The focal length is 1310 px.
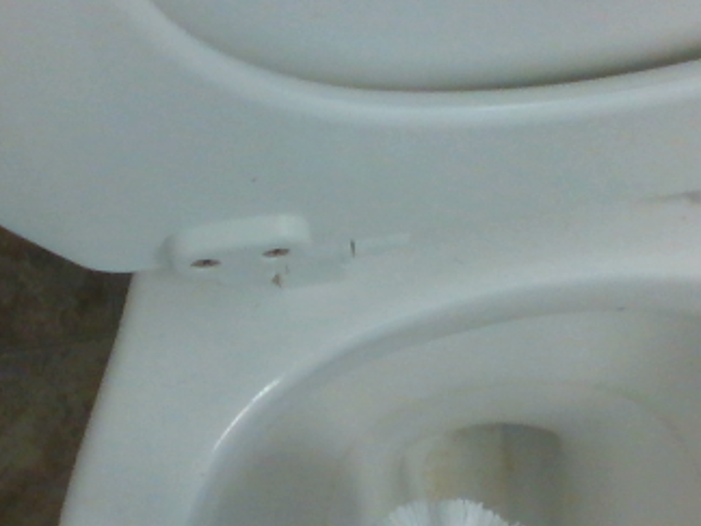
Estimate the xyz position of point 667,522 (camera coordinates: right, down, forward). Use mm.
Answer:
(138, 114, 579)

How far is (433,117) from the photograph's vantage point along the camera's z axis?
314 mm

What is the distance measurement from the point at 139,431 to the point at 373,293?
0.082m

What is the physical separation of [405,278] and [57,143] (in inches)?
5.44

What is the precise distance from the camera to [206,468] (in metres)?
0.388

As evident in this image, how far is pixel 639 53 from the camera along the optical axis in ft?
1.051

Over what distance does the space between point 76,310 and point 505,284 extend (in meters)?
0.443

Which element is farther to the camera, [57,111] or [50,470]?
[50,470]

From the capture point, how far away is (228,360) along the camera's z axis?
393 millimetres

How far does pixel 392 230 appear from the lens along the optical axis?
36.0 centimetres

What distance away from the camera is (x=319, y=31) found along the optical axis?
11.43 inches

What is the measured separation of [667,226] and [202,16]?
19.6 centimetres

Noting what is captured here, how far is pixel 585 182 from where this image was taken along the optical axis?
0.357m

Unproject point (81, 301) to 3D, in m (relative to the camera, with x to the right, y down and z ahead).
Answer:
(-0.164, 0.024, 0.794)

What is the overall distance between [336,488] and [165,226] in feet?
0.762

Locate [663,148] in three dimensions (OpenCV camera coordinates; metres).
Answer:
(0.081, -0.029, 0.347)

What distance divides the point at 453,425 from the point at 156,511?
0.270 meters

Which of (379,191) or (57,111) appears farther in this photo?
(379,191)

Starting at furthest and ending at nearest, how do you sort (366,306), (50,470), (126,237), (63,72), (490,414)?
(50,470)
(490,414)
(366,306)
(126,237)
(63,72)

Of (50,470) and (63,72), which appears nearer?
(63,72)

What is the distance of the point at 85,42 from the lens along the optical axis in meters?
0.266

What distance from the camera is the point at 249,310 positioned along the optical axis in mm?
396

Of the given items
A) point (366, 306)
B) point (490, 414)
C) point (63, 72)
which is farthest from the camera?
point (490, 414)
